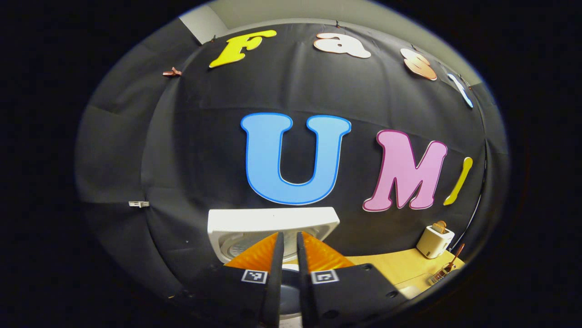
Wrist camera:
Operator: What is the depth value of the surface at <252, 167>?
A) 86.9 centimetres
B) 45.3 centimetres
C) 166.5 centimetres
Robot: B
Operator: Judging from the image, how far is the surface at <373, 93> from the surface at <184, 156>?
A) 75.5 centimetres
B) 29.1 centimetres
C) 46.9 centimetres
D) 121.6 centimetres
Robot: A
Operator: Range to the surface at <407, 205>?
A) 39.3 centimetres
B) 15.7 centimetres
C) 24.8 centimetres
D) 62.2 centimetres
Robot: A
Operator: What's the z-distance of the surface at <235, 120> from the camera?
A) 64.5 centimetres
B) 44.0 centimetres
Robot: B
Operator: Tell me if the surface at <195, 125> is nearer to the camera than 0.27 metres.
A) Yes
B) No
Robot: B
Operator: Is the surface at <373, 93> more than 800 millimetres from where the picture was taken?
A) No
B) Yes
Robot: A
